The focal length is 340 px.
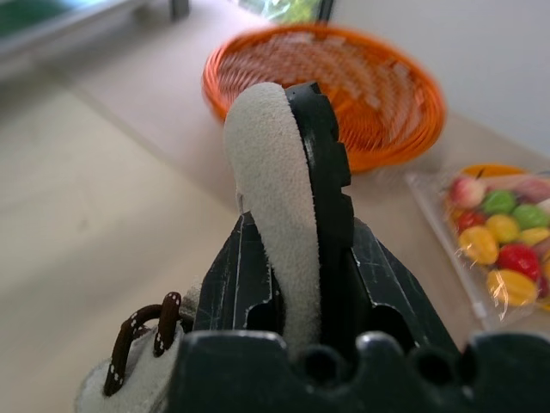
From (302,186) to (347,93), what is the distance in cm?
41.4

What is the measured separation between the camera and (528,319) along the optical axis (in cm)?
28.0

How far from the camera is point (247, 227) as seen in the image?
7.9 centimetres

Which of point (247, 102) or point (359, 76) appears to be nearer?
point (247, 102)

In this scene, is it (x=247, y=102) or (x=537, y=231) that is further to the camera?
(x=537, y=231)

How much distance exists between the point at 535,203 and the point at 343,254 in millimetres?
343

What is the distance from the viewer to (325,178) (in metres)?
0.07

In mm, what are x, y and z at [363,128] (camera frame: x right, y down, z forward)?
(110, -94, 409)

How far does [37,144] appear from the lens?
0.37 metres

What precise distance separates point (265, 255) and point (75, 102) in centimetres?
45.0

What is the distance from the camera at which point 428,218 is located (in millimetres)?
340

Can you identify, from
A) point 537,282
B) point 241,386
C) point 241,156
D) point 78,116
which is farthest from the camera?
point 78,116

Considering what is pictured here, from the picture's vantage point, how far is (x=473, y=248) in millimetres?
306

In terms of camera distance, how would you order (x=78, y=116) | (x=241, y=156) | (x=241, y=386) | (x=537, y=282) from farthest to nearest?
(x=78, y=116)
(x=537, y=282)
(x=241, y=156)
(x=241, y=386)

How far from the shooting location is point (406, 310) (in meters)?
0.06

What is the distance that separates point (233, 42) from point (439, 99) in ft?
0.81

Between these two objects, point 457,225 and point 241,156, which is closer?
point 241,156

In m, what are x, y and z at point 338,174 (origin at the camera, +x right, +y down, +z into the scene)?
(0.014, -0.007, 0.074)

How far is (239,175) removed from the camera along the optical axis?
7.8 cm

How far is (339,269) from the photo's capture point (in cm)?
7.0

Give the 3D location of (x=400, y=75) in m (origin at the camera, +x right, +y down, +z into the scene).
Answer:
(0.159, -0.164, 0.422)

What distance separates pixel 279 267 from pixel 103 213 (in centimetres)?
29.3
